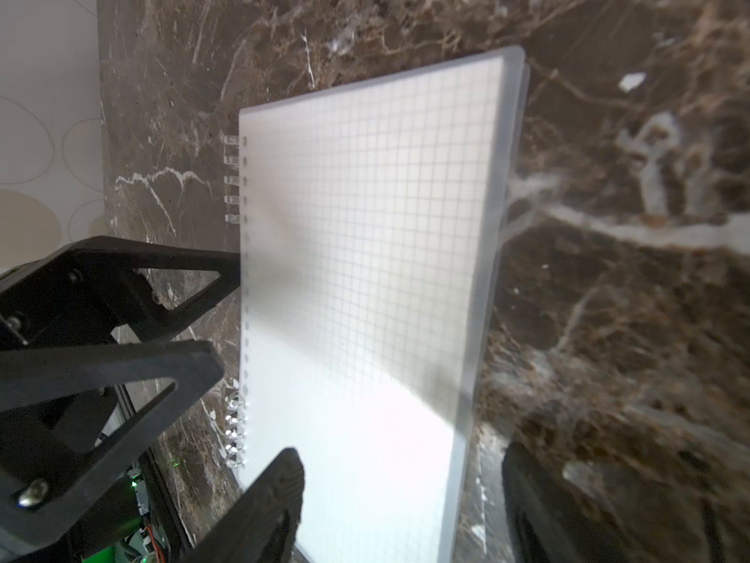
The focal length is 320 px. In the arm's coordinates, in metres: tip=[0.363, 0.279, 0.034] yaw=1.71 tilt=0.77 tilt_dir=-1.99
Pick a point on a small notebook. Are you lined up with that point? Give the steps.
Small notebook: pixel (371, 237)
Going straight down, the gripper lands at: (442, 434)
Offset right in the picture: about -0.032 m
Offset up in the picture: about 0.064 m
Picture right, in the arm's axes = (cos(yaw), sin(yaw)) = (cos(1.71), sin(1.71)) = (-0.139, 0.990)
Picture up, in the arm's axes = (-sin(yaw), cos(yaw)) = (-0.990, -0.139)
Move = offset right * picture right + offset up * picture up = -0.032 * (-0.139, 0.990) + 0.064 * (-0.990, -0.139) = (-0.059, -0.041) m
Goal = tip + move = (0.363, 0.279) + (-0.059, -0.041) = (0.304, 0.238) m
Length of the move = sqrt((-0.059)^2 + (-0.041)^2) = 0.072 m
Lined up (within 0.02 m)? 0.072 >= 0.02, so no
